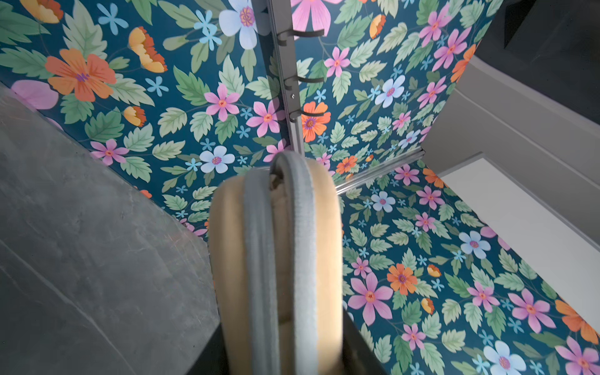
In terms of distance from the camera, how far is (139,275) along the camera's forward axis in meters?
0.38

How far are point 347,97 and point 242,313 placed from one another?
54.8 centimetres

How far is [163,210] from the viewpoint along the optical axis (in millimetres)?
546

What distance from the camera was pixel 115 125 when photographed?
378mm

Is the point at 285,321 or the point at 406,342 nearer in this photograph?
the point at 285,321

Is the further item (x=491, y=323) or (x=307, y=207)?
(x=491, y=323)

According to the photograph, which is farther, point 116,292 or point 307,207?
point 116,292

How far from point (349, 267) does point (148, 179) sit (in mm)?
644

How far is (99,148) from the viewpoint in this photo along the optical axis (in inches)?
15.57

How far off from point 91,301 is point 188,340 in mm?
246

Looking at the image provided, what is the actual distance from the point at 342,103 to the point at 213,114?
1.026 ft

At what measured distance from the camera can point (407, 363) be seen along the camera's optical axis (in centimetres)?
58.0

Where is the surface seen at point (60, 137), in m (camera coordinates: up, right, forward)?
(0.075, -0.354, 0.322)

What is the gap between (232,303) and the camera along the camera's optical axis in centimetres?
6.4

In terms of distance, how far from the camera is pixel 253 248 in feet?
0.21

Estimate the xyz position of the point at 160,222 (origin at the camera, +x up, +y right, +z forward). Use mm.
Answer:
(-78, -316, 513)

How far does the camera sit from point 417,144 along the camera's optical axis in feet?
2.83
